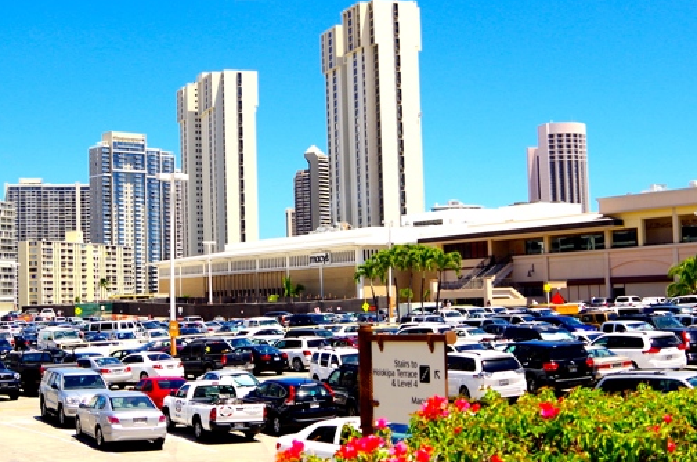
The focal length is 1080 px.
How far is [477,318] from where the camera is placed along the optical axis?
58.4 meters

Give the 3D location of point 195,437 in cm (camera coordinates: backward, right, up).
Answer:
(-2798, -393, -532)

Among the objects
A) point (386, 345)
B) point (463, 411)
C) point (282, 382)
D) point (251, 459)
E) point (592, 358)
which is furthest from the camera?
point (592, 358)

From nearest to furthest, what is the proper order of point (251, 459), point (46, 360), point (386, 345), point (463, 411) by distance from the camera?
1. point (463, 411)
2. point (386, 345)
3. point (251, 459)
4. point (46, 360)

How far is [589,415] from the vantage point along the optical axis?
218 inches

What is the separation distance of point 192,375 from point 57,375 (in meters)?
12.3

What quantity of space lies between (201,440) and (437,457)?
76.3 feet

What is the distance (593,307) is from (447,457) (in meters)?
70.8

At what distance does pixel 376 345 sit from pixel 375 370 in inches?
11.3

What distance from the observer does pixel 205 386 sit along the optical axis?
28530 millimetres

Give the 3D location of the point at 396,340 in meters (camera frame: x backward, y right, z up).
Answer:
(-12.03, 0.53, -1.22)

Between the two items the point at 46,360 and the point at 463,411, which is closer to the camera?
the point at 463,411

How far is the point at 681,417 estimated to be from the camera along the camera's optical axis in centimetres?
590

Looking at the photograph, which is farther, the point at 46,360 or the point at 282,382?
the point at 46,360

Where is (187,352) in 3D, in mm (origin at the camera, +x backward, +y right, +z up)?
(-46617, -6923, -5200)

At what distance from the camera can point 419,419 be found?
555cm

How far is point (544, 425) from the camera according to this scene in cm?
524

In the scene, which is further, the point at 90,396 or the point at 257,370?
the point at 257,370

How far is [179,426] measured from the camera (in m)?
29.3

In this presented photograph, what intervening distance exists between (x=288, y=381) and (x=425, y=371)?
1740 cm

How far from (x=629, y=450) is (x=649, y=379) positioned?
22.7 m

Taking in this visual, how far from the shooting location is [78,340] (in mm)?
59384

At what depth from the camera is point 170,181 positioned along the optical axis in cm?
5431
